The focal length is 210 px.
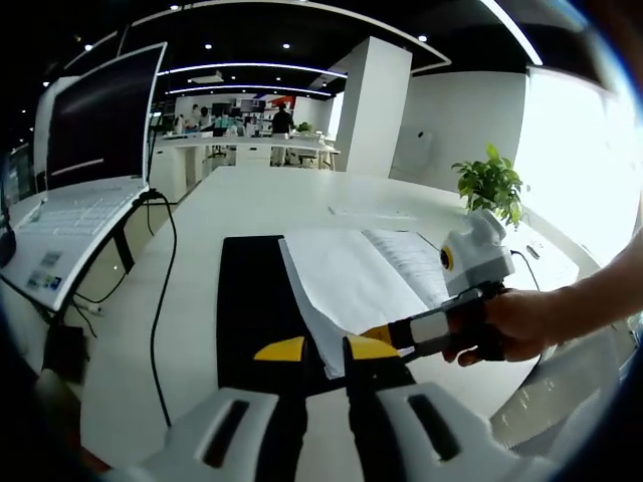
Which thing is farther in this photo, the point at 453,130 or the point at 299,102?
the point at 299,102

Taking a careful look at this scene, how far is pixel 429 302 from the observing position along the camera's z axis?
302 mm

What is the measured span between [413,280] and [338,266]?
0.449 feet

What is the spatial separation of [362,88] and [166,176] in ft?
8.808

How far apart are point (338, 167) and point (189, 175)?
2295 mm

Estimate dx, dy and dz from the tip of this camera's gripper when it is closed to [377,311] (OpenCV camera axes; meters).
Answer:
(0.071, 0.041, 0.168)

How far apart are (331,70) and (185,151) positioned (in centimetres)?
421.5

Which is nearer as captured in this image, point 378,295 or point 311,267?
point 378,295

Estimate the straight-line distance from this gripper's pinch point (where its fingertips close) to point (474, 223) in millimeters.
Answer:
169

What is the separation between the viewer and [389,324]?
17.2cm

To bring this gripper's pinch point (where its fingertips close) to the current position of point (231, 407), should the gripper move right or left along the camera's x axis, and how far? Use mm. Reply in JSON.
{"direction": "left", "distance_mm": 33}

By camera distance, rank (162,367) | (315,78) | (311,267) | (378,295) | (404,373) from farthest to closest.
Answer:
1. (315,78)
2. (311,267)
3. (378,295)
4. (162,367)
5. (404,373)

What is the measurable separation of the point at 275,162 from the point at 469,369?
4.870 metres

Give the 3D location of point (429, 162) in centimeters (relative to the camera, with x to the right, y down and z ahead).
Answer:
(164.9, -124.7, 288.2)

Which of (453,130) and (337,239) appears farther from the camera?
(453,130)

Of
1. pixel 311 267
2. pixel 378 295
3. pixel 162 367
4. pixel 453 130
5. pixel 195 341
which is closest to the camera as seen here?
pixel 162 367

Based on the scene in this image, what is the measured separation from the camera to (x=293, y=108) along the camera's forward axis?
578.7 centimetres

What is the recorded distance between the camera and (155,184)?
1812mm

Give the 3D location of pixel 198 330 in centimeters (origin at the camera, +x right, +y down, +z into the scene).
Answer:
(-15.6, 11.1, 21.1)

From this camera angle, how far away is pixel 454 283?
182 mm

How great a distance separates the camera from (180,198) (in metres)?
2.233

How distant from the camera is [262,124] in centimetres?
429.0

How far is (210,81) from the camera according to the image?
13.490ft

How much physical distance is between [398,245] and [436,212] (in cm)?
47.4

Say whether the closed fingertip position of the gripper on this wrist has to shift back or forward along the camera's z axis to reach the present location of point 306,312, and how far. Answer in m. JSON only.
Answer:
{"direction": "forward", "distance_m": 0.155}

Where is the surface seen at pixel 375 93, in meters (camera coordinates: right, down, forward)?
(0.700, -2.040, 2.358)

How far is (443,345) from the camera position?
15.4 cm
